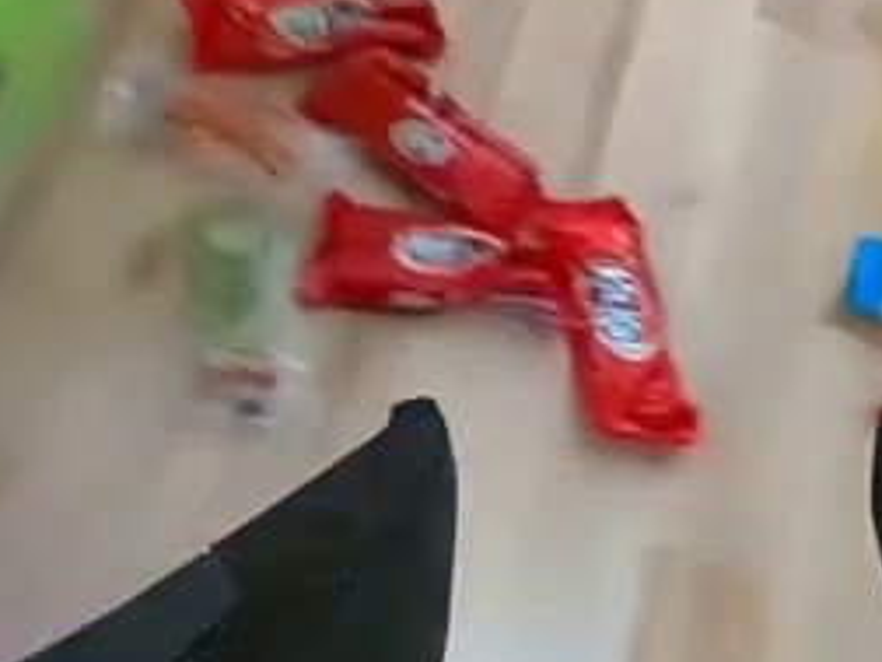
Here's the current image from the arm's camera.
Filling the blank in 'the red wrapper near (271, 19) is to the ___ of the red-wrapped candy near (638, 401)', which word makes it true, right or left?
Left.

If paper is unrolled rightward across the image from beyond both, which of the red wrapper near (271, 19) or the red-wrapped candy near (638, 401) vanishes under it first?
The red wrapper.

